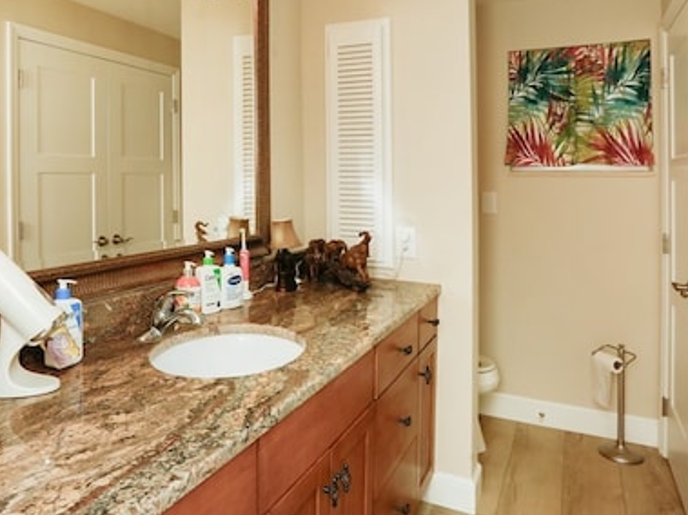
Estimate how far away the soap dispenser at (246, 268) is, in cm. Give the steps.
Edges: (242, 227), (247, 300)
True size ≈ 25.4 cm
Size in the image = √((247 − 242)² + (300 − 227)²) = 73 px
Focal length ≈ 540 px
Depth = focal length × true size / size in the image = 540 × 25.4 / 73 = 187.9 cm
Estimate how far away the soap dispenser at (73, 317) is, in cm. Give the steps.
Edges: (61, 278), (82, 349)
True size ≈ 16.2 cm
Size in the image = √((82 − 61)² + (349 − 278)²) = 74 px
Depth = focal length × true size / size in the image = 540 × 16.2 / 74 = 118.2 cm
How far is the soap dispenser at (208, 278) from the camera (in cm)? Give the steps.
Edges: (205, 250), (214, 313)
True size ≈ 19.6 cm
Size in the image = √((214 − 205)² + (313 − 250)²) = 64 px
Depth = focal length × true size / size in the image = 540 × 19.6 / 64 = 165.4 cm
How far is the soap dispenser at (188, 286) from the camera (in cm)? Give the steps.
Edges: (192, 261), (193, 310)
True size ≈ 14.4 cm
Size in the image = √((193 − 192)² + (310 − 261)²) = 49 px
Depth = focal length × true size / size in the image = 540 × 14.4 / 49 = 158.7 cm
